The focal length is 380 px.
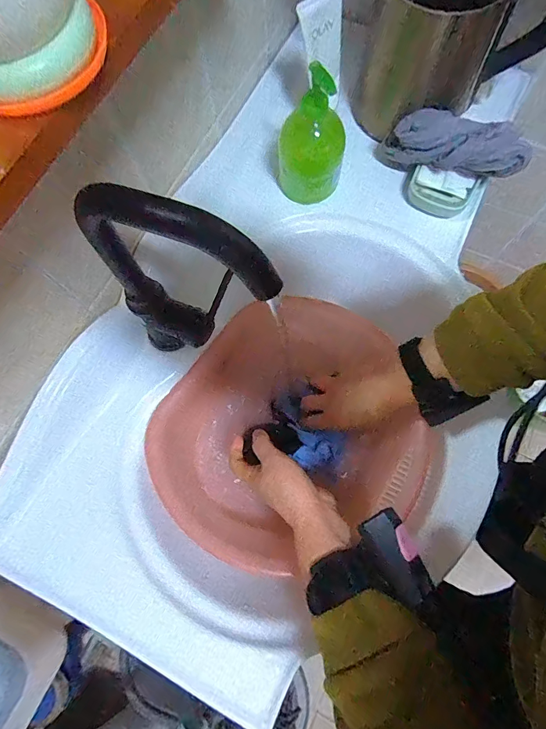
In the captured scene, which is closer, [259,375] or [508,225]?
[259,375]

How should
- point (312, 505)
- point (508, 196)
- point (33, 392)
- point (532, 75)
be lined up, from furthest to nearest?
point (508, 196) → point (532, 75) → point (33, 392) → point (312, 505)

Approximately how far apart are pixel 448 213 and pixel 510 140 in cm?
9.8

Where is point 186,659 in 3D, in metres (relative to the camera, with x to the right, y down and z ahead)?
(-0.086, 0.293, 0.377)

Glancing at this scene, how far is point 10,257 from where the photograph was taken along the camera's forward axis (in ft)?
1.051

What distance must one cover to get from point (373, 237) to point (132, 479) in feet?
1.457

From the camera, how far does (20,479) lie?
0.440m

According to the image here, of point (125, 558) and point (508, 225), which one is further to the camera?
point (508, 225)

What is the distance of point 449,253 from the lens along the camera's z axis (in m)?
0.507

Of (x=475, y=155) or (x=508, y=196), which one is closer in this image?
(x=475, y=155)

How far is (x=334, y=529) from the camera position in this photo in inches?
13.62

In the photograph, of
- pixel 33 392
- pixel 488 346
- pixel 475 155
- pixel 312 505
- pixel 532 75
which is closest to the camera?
pixel 488 346

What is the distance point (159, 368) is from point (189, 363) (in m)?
0.038

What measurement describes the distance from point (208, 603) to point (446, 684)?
238 mm

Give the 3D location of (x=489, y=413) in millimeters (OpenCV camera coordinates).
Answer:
(261, 59, 456)

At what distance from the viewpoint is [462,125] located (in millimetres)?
461

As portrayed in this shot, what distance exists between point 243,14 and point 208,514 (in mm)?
595

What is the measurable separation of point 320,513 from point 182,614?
18.9cm

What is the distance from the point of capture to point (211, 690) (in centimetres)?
37.1

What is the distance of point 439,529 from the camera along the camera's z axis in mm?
423

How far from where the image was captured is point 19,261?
32.6cm

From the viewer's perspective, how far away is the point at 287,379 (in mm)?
562

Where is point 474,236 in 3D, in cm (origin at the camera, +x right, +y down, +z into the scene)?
(45.4, -28.8, 85.4)
